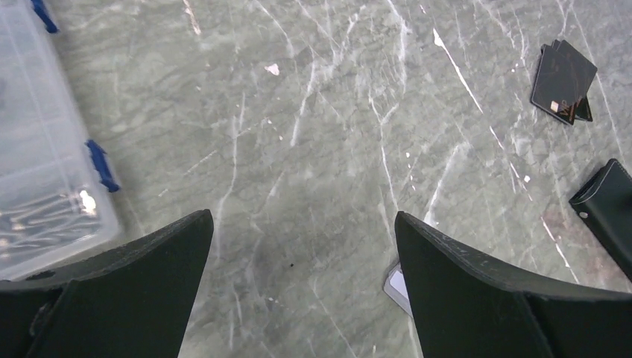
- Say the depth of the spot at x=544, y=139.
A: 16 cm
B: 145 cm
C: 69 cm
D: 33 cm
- D
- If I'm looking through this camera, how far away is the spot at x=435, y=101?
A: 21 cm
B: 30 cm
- B
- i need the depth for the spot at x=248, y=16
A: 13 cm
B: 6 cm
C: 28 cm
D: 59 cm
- C
